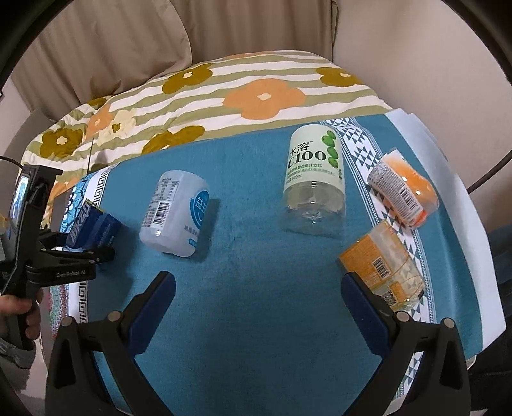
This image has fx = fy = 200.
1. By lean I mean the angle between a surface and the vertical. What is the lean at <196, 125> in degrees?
87°
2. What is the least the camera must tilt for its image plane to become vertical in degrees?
62°
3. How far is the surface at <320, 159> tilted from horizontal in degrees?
1°
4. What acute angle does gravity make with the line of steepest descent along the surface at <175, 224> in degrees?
49°
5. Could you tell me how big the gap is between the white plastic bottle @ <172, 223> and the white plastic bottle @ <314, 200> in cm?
7 cm
